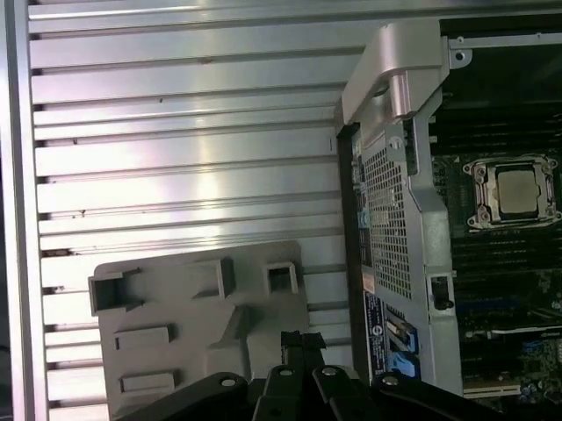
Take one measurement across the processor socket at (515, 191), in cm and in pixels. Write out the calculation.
True span ≈ 8.4 cm
Endpoints: (475, 195), (553, 189)
Apparent span = sqrt((553 - 475)^2 + (195 - 189)^2) = 78 px
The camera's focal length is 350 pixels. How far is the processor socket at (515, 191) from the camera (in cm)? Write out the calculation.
Depth = focal length * true span / apparent span = 350 * 8.4 / 78 = 37.7 cm
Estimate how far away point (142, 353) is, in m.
0.36
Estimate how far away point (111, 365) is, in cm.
35.6
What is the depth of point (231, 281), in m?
0.36
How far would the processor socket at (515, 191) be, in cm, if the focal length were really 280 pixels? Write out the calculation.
Depth = focal length * true span / apparent span = 280 * 8.4 / 78 = 30.2 cm
